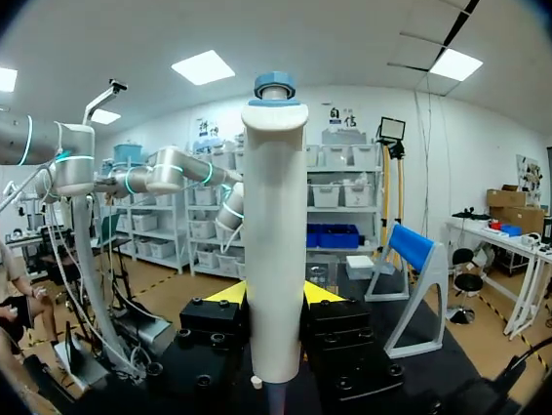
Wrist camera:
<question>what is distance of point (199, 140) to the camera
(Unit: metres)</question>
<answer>2.98 metres</answer>
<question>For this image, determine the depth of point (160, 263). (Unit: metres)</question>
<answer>2.73 metres</answer>
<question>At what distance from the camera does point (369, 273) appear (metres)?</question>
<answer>0.77 metres</answer>
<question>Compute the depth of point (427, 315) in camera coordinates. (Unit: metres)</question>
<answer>0.43 metres</answer>
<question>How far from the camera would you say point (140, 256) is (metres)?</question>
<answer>2.85 metres</answer>
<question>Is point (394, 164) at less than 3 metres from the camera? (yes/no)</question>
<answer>yes</answer>
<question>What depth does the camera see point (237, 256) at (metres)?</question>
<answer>2.51 metres</answer>
